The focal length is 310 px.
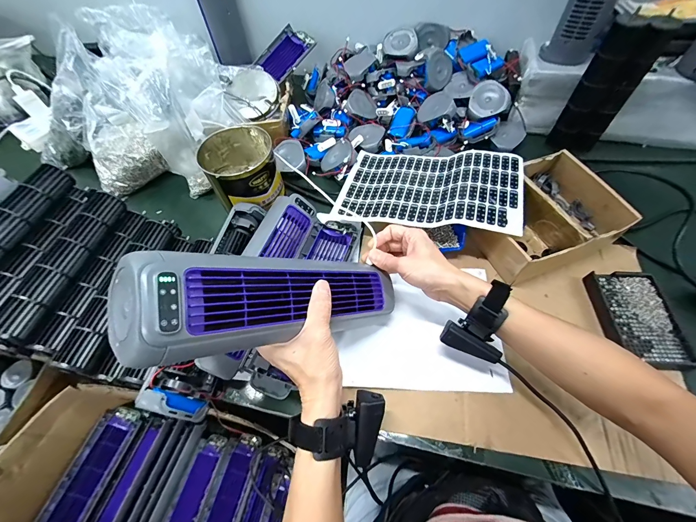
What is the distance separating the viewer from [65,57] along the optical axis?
1.931 feet

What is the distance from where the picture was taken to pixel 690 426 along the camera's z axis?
266 millimetres

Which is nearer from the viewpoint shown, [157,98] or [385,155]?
[157,98]

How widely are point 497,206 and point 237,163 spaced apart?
0.452 meters

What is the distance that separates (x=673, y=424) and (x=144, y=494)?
85.8 cm

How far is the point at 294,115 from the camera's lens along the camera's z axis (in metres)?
0.645

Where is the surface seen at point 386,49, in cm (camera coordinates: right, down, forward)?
(8.4, -46.2, 68.8)

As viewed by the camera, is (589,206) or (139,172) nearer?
(589,206)

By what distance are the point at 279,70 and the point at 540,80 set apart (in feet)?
1.756

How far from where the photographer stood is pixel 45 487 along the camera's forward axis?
614 mm

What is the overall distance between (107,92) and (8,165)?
0.364m

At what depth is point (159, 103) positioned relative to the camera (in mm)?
509

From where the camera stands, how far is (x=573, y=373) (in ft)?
1.053

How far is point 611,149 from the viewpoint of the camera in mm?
659

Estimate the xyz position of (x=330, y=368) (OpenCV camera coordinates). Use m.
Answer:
(-0.017, 0.105, 0.307)

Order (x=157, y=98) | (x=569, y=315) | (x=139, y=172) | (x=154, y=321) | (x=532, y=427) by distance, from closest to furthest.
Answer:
(x=154, y=321)
(x=532, y=427)
(x=569, y=315)
(x=157, y=98)
(x=139, y=172)

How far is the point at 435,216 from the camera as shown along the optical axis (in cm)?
48.6

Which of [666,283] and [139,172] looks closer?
[666,283]

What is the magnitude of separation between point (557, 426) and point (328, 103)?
679 millimetres

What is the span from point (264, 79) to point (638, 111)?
2.486 ft

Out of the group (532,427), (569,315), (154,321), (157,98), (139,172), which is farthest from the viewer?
(139,172)

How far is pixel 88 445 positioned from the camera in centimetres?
66.6

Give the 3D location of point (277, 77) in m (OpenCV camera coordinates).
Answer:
(-0.157, -0.408, 0.700)
